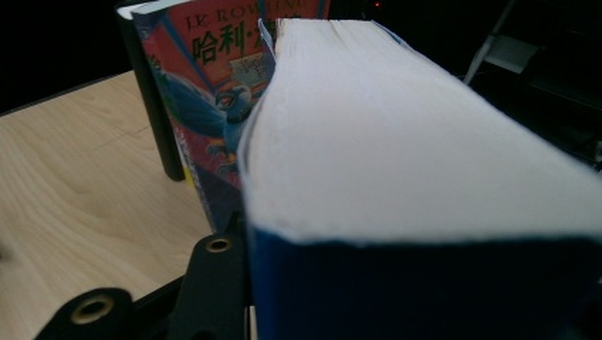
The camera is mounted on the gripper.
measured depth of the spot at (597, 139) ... 159.6 cm
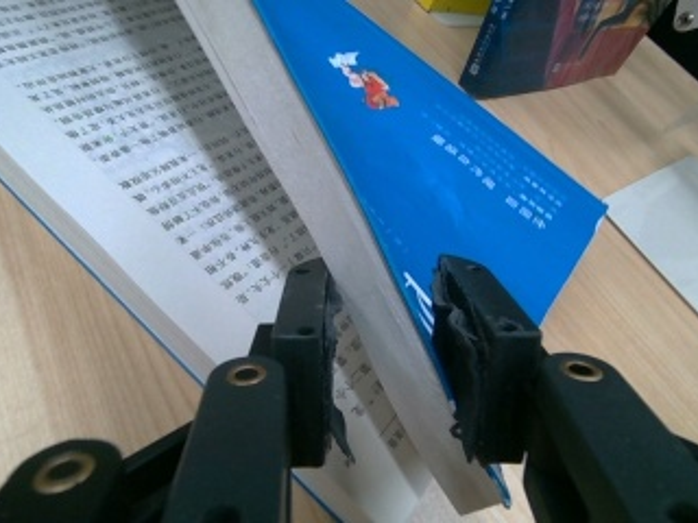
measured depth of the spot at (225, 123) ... 19.3 cm
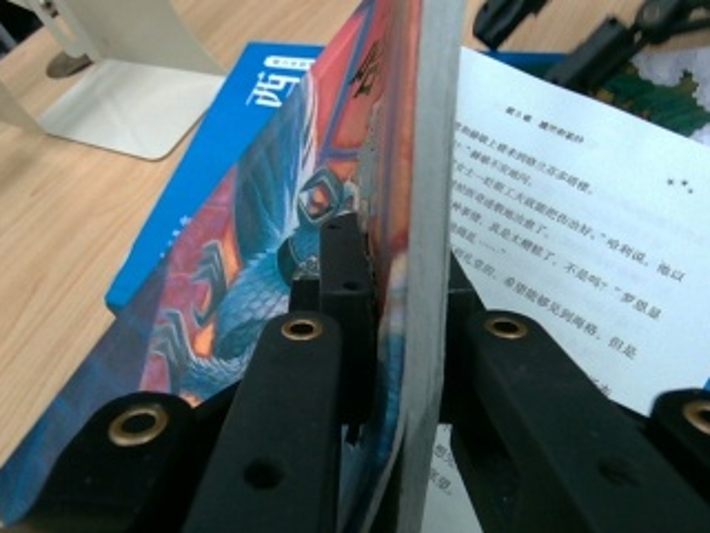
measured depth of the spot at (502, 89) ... 17.8 cm
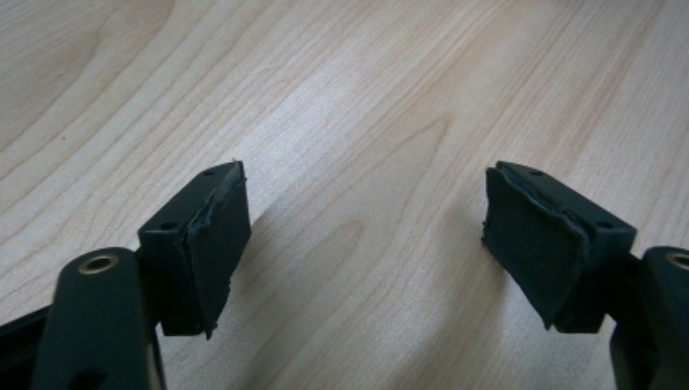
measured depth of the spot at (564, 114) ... 12.2 cm
